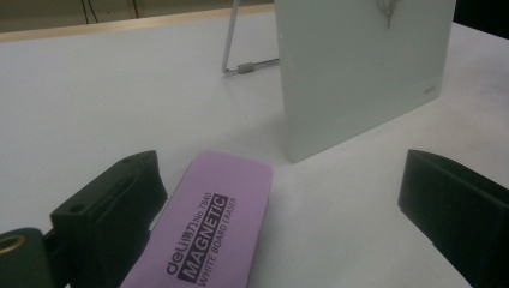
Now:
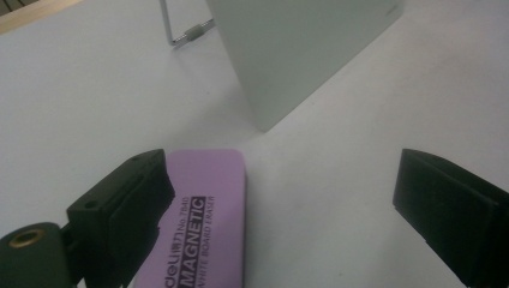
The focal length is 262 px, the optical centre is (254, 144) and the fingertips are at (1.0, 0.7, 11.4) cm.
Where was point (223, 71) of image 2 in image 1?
[265, 103]
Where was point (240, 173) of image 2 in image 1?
[266, 186]
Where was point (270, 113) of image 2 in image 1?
[303, 146]
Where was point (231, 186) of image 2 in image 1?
[255, 194]
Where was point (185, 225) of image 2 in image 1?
[202, 217]
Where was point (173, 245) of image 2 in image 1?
[185, 233]
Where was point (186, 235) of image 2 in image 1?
[200, 228]
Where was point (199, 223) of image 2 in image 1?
[216, 220]
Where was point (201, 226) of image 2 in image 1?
[217, 223]
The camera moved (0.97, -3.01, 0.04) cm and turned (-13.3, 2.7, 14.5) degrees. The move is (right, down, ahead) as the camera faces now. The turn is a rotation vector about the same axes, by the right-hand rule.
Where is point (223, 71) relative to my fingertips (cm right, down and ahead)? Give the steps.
In image 1: (265, 103)
Lens distortion: small
Without the rotation = (265, 103) rotated by (13.3, -2.7, -14.5) degrees = (234, 38)
Shift in y = 38 - 71 = -33 px
Pixels from centre = 38 - 144 = -106 px
Depth = (focal length · move down - pixels from centre · move ahead) / shift = (262 · (-3.01) - (-106) · 0.04) / (-33) = (-788.62 - (-4.24)) / (-33) = -784.38 / (-33) = 23.8 cm
Right of the camera = (x - centre x) · depth / focal length = (223 - 254) · 23.8 / 262 = -2.8 cm
Down from the camera = (y - centre y) · depth / focal length = (71 - 144) · 23.8 / 262 = -6.6 cm
From the fingertips = (right, down, depth) - fingertips = (-2.8, -6.6, 23.8) - (1.0, 0.7, 11.4) = (-3.8, -7.3, 12.4) cm
Between the fingers? no
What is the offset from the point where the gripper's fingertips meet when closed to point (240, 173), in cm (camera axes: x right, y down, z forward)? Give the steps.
In image 1: (266, 186)
Lens distortion: small
Without the rotation = (266, 186) rotated by (13.3, -2.7, -14.5) degrees = (256, 123)
Shift in y = 123 - 173 = -50 px
Pixels from centre = 123 - 144 = -21 px
Depth = (focal length · move down - pixels from centre · move ahead) / shift = (262 · (-3.01) - (-21) · 0.04) / (-50) = (-788.62 - (-0.84)) / (-50) = -787.78 / (-50) = 15.8 cm
Right of the camera = (x - centre x) · depth / focal length = (240 - 254) · 15.8 / 262 = -0.8 cm
Down from the camera = (y - centre y) · depth / focal length = (173 - 144) · 15.8 / 262 = 1.7 cm
From the fingertips = (right, down, depth) - fingertips = (-0.8, 1.7, 15.8) - (1.0, 0.7, 11.4) = (-1.8, 1.0, 4.4) cm
Between the fingers? no
